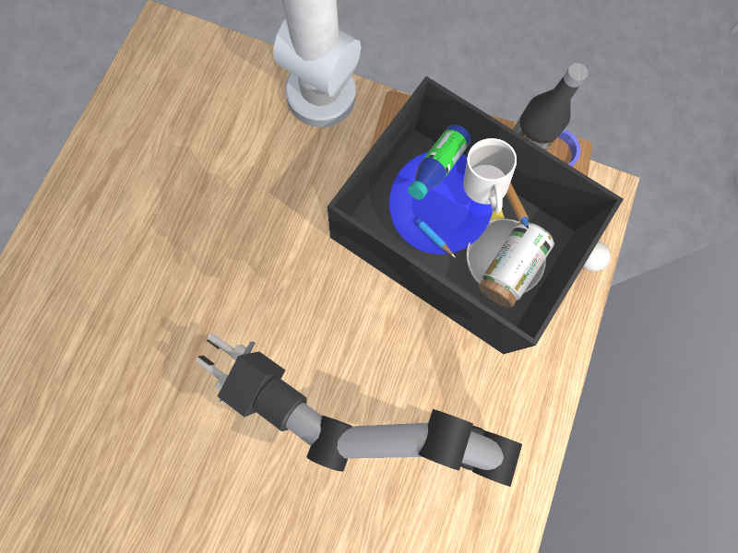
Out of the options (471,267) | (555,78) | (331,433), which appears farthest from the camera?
(555,78)

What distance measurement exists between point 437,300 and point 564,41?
1615mm

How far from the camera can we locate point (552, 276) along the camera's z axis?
0.96 meters

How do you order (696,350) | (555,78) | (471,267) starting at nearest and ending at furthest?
(471,267), (696,350), (555,78)

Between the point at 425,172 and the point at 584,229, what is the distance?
34.0cm

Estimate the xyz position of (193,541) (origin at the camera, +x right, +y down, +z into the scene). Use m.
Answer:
(-0.299, 0.451, 0.873)

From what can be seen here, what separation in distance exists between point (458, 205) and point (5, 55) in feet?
6.33

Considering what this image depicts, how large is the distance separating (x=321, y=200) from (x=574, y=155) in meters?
0.53

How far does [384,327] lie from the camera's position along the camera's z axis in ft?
3.18

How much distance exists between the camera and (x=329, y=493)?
0.90 m

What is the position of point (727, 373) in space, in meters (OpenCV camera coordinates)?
(0.708, 0.192, 1.013)

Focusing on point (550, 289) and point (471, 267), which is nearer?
point (550, 289)

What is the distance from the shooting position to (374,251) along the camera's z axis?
89.6 centimetres

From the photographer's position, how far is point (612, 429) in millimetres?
1355

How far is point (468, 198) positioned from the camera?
95.0cm

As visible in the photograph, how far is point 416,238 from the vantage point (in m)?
0.97

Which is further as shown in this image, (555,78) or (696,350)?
(555,78)

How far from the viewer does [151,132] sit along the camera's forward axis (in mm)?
1041

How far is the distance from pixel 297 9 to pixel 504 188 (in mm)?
428

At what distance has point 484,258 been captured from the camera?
1.00m

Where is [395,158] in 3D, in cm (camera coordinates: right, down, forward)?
(5.4, -24.0, 104.7)

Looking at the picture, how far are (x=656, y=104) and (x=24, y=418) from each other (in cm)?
223.1
